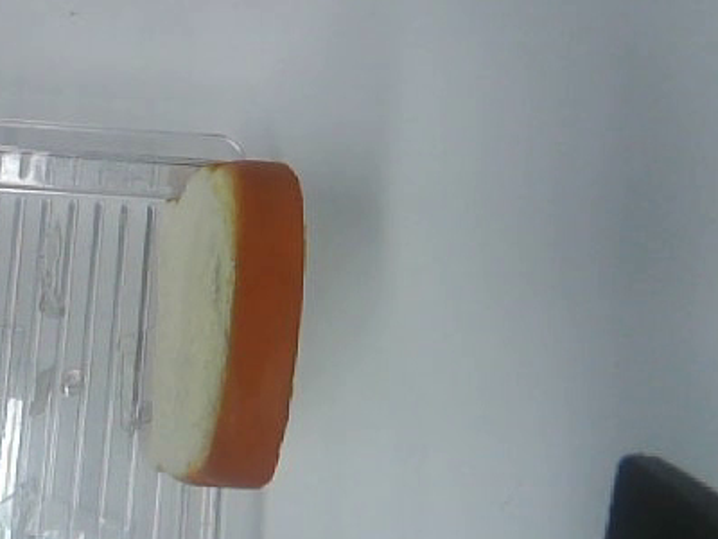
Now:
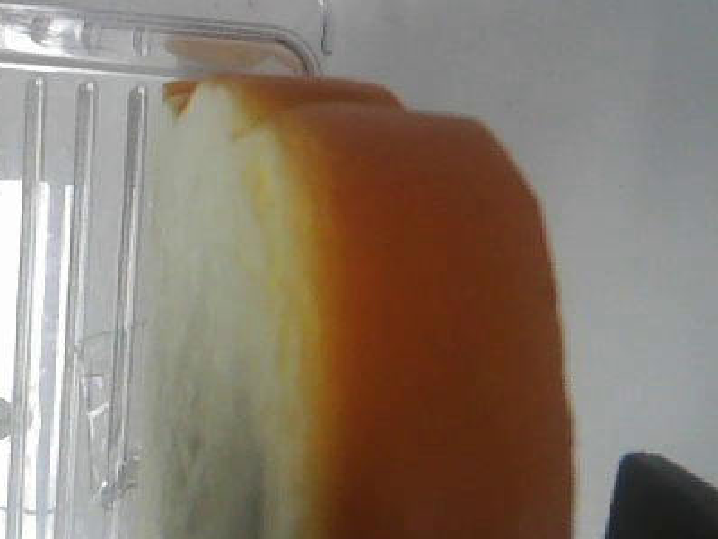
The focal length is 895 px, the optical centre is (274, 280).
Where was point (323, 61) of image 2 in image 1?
hidden
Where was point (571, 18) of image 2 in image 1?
[366, 170]
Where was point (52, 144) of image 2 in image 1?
[107, 234]
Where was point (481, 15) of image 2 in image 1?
[322, 169]
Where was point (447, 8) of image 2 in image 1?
[305, 166]
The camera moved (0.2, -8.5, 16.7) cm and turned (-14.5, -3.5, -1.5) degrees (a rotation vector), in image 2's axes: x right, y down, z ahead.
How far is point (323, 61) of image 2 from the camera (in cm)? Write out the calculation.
Same point in image 1: hidden, so can't triangulate
Depth ≈ 18.9 cm
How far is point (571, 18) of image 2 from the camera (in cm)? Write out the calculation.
Same point in image 1: (366, 170)
Lens distortion: small
With the camera's turn undone = (366, 170) rotated by (14.5, 3.5, 1.5) degrees = (436, -71)
Parallax in x = 436 - 571 = -135 px
Pixels from centre = 436 - 274 = 162 px
Depth = (focal length * move right - pixels from centre * move ahead) / parallax = (895 * 0.2 - 162 * 16.7) / (-135) = (179 - 2705.4) / (-135) = -2526.4 / (-135) = 18.7 cm
